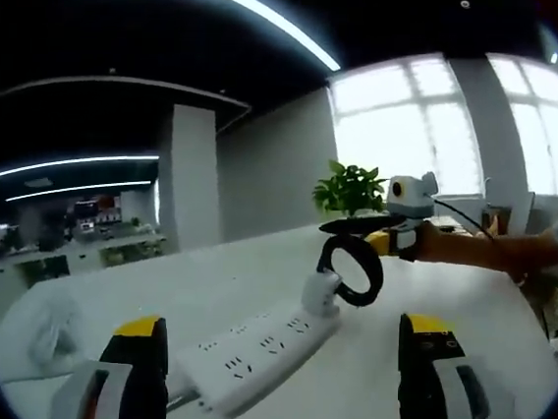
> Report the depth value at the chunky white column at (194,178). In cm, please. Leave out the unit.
268
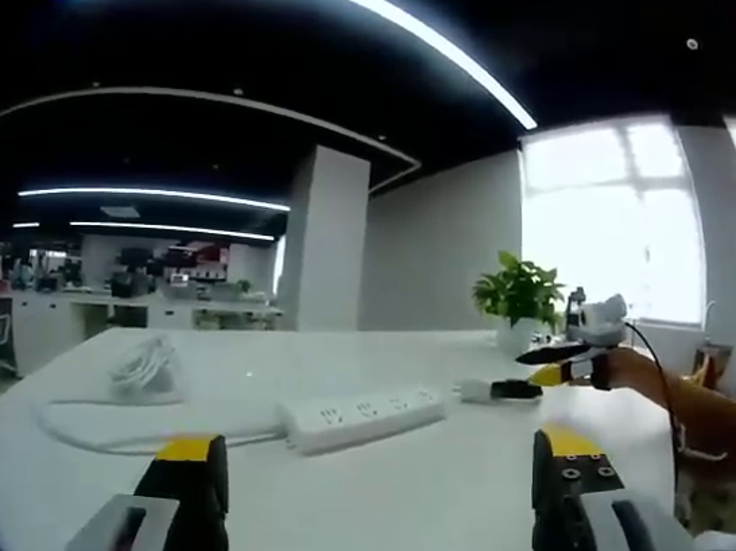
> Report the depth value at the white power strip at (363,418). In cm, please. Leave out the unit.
28
